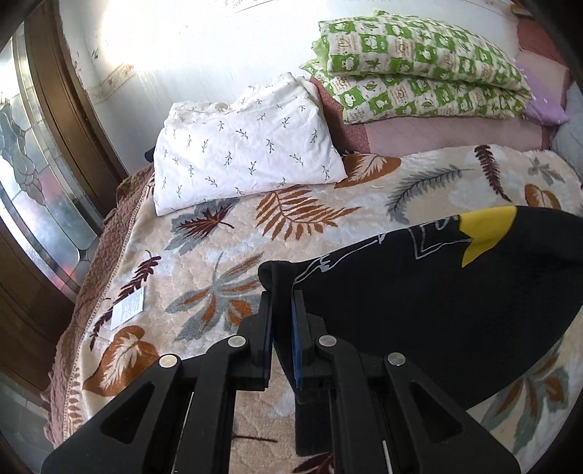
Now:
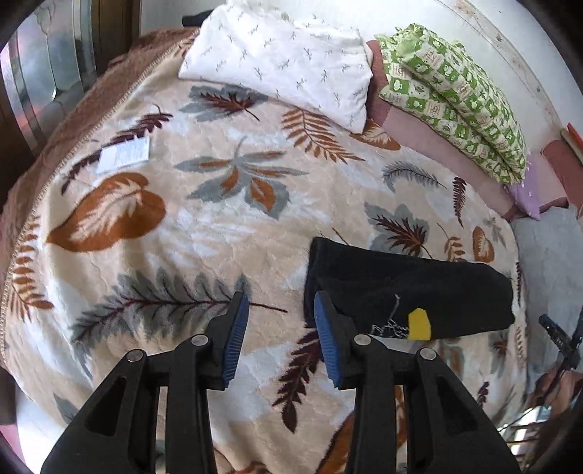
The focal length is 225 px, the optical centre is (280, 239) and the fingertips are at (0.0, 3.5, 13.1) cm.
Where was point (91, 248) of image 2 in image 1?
[112, 392]
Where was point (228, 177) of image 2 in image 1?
[207, 308]
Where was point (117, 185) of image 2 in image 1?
[121, 340]
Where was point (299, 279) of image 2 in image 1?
[289, 403]
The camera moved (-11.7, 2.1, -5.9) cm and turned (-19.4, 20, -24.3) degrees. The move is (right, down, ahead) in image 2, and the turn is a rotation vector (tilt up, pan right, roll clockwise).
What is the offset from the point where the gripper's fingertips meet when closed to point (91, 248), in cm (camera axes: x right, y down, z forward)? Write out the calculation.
Same point in image 1: (112, 392)
Lens distortion: too large to triangulate
Estimated depth ≈ 17.5 cm
Right of the camera ≈ -20.0 cm
Down from the camera ≈ 0.9 cm
From the fingertips = (right, down, depth) - fingertips = (-20.0, 0.9, 17.5) - (0.0, 3.5, 13.1) = (-20.0, -2.6, 4.4) cm
Between the fingers? no
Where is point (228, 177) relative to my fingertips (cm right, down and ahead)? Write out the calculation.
Same point in image 1: (207, 308)
Lens distortion: small
Corrected for the turn = (207, 308) rotated by (19.4, -20, 24.3) degrees = (98, 176)
Disparity in x = 98 - 228 = -130 px
Pixels from centre = 98 - 280 = -182 px
Depth = (focal length × move right - pixels from centre × move ahead) / disparity = (225 × (-11.7) - (-182) × (-5.9)) / (-130) = (-2632.5 - 1073.8) / (-130) = -3706.3 / (-130) = 28.5 cm
Right of the camera ≈ -6.9 cm
Down from the camera ≈ -8.2 cm
From the fingertips = (right, down, depth) - fingertips = (-6.9, -8.2, 28.5) - (0.0, 3.5, 13.1) = (-6.9, -11.7, 15.4) cm
Between the fingers? no
